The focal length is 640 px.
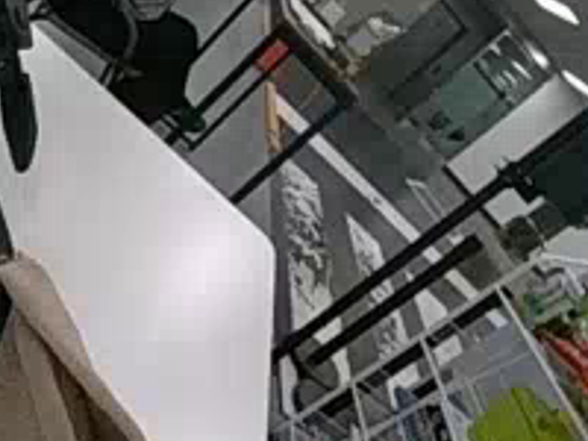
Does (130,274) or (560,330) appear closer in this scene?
(130,274)

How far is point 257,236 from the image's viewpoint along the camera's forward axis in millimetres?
1060

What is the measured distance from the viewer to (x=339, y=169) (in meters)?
5.891

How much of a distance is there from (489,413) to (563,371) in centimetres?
21.0

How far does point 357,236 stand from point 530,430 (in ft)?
10.799

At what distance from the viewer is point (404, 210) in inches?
275.96

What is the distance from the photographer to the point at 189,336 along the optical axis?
71.7 centimetres

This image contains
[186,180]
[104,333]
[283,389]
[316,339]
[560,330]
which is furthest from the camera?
[316,339]

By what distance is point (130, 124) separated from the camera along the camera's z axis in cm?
96.3

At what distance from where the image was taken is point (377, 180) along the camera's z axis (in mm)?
6928

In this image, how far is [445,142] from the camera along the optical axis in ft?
37.815

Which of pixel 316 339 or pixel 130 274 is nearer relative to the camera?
pixel 130 274

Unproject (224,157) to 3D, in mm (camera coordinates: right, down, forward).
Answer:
(-418, -369, 3793)

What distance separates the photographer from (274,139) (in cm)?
487.8

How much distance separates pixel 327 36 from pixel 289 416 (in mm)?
1411

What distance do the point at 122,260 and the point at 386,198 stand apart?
607.0cm

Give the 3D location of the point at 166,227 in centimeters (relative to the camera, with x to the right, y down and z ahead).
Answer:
(-17.2, 1.0, 84.3)

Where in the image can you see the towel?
(57, 404)
